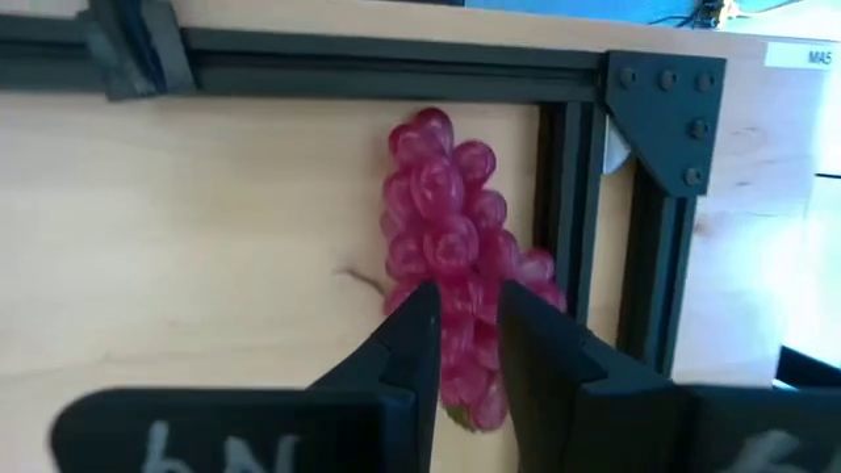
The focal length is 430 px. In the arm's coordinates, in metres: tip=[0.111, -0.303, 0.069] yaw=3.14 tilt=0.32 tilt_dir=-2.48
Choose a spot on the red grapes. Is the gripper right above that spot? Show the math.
Red grapes: at (452, 250)
Spot straight below the gripper: (421, 273)
Error right in the picture ≈ 0.008 m
Error up in the picture ≈ 0.009 m
Picture right, in the arm's axes = (cos(yaw), sin(yaw)) = (cos(3.14), sin(3.14)) = (-1.000, 0.002)
Picture up, in the arm's axes = (-sin(yaw), cos(yaw)) = (-0.002, -1.000)
Move = error right × picture right + error up × picture up = 0.008 × (-1.000, 0.002) + 0.009 × (-0.002, -1.000) = (-0.008, -0.009) m
Target = tip + move = (0.111, -0.303) + (-0.008, -0.009) = (0.103, -0.312) m
Distance to move = √((-0.008)² + (-0.009)²) = 0.012 m
Lined up (within 0.02 m)? 0.012 < 0.02, so yes
